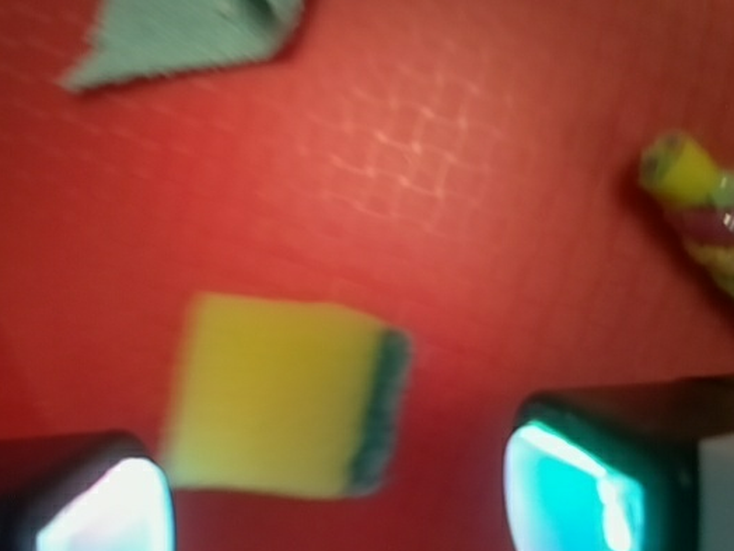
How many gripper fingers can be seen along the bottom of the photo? Two gripper fingers can be seen.
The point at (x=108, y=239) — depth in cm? 12.1
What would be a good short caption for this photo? Gripper over a sponge on a red surface
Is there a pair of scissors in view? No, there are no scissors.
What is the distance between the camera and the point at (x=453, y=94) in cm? 12.1
